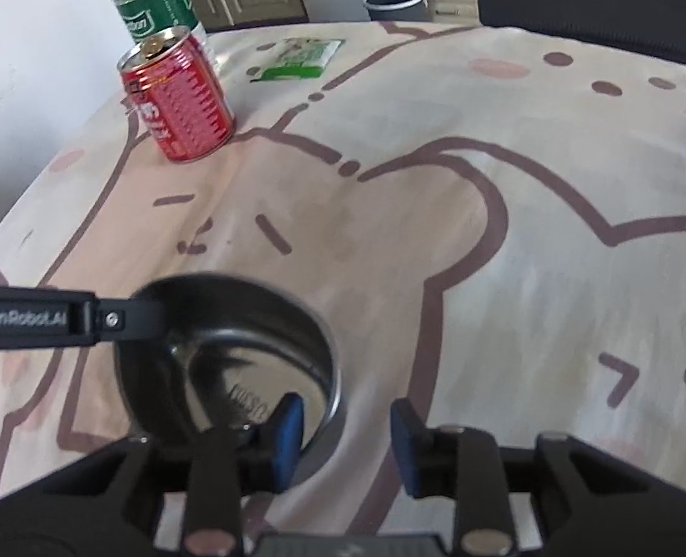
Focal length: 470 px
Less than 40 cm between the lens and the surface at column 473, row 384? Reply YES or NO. YES
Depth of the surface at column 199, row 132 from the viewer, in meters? 0.330 m.
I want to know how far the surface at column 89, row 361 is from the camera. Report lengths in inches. Roughly 10.0 in.
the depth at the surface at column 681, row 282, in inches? Estimated at 7.7 in.
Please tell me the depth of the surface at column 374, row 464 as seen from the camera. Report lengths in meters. 0.186 m, roughly.
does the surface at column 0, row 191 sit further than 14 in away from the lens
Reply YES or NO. YES
